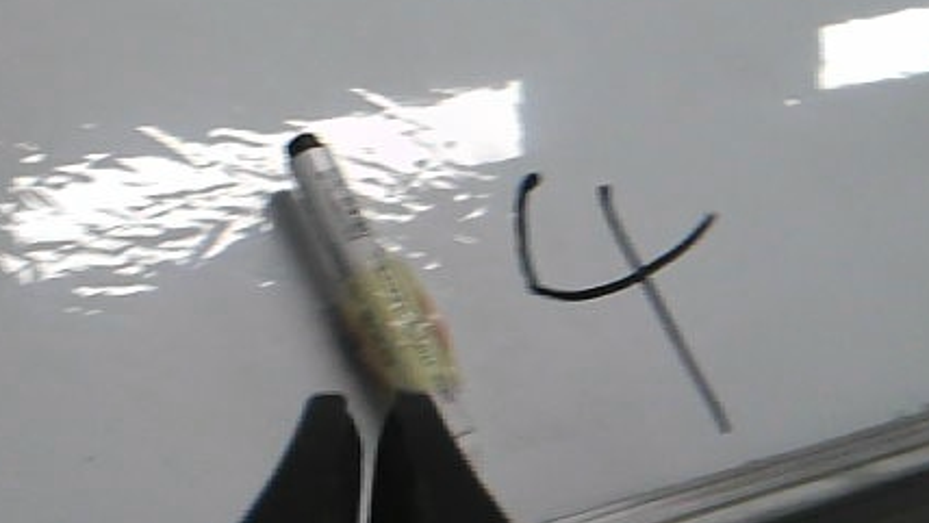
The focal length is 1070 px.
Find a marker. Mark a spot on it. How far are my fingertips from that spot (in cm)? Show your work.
Where the fingertips would meet: pixel (364, 471), depth ≈ 11.6 cm
Marker: pixel (398, 330), depth ≈ 32.0 cm
Ahead = object depth - fingertip depth = 32.0 - 11.6 = 20.4 cm
Right of the fingertips ≈ 1.0 cm
Down from the fingertips ≈ 1.6 cm
Distance = sqrt(ahead^2 + right^2 + down^2) = sqrt(20.4^2 + 1.0^2 + 1.6^2) = 20.5 cm
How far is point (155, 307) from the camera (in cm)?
33.0
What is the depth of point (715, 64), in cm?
43.9
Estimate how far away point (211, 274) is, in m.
0.340
